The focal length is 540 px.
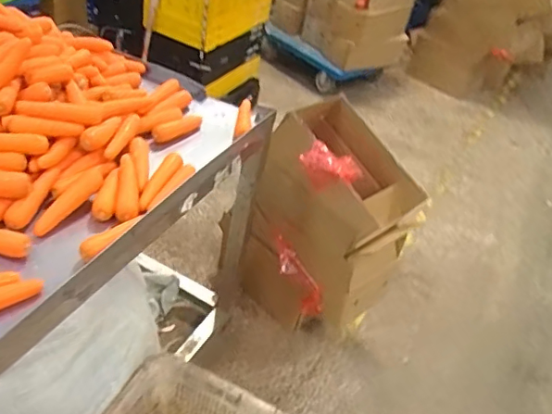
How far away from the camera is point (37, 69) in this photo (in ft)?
3.989

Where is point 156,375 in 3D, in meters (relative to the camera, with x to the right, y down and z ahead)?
(-0.344, 0.481, 1.485)

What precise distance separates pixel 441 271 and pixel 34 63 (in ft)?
6.635

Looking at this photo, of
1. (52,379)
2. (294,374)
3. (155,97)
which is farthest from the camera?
(294,374)

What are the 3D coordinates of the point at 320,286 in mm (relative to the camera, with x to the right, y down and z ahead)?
(137, 266, 1830)

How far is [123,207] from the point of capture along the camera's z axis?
1063 mm

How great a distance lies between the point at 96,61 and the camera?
1.495 meters

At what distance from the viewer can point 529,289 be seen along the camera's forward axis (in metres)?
2.557

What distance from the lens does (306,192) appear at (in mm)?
1723

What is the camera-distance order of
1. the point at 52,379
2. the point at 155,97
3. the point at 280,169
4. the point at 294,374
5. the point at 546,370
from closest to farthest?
the point at 52,379
the point at 155,97
the point at 280,169
the point at 294,374
the point at 546,370

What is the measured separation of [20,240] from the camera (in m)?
0.933

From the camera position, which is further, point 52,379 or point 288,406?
point 288,406

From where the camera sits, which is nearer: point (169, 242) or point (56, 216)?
point (56, 216)

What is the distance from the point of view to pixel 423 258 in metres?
2.678

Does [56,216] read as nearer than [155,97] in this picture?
Yes

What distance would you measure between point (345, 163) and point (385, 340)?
0.879m

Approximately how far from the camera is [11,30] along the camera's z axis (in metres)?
1.285

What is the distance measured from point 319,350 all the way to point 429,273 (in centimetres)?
79.1

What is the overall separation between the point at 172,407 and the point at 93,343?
1.350 ft

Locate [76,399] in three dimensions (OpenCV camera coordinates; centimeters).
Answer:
(-51.4, 49.8, 130.7)

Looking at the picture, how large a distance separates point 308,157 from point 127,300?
26.67 inches

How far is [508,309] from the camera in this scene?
2.447m

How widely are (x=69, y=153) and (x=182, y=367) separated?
71.8cm
